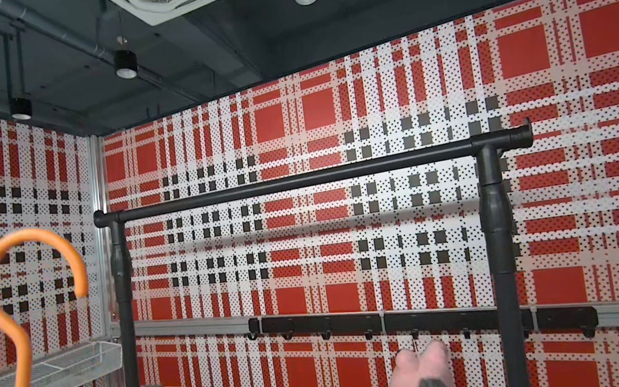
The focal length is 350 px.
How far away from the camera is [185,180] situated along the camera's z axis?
2.745 ft

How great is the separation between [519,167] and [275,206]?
17.86 inches

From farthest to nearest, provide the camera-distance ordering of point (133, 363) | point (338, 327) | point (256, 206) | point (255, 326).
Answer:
point (256, 206)
point (255, 326)
point (338, 327)
point (133, 363)

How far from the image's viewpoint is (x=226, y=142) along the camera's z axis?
802 mm

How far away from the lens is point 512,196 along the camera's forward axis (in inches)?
23.96

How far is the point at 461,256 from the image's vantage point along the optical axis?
629 millimetres

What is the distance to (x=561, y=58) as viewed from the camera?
23.50 inches

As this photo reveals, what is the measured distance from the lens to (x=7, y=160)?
71.8 cm

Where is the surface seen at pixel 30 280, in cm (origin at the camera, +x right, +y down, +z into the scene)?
(-62.7, 18.3, 72.3)

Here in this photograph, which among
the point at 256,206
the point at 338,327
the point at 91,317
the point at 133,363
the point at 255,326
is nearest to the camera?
the point at 133,363

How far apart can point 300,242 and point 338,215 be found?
98 millimetres

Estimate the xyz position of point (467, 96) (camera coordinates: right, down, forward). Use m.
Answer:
(0.276, -0.156, 0.639)

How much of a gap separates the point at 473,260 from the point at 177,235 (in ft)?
2.149

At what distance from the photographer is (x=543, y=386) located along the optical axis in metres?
0.586

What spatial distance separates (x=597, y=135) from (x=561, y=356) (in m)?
0.334

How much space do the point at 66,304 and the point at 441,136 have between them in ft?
2.998

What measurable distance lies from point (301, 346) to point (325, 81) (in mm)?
522

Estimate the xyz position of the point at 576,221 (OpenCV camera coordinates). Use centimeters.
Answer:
(42.3, 4.4, 57.8)

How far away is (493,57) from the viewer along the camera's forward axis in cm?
62.9

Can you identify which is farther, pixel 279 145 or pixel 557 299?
pixel 279 145

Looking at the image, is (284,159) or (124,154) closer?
(284,159)

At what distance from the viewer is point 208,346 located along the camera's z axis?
0.803 m
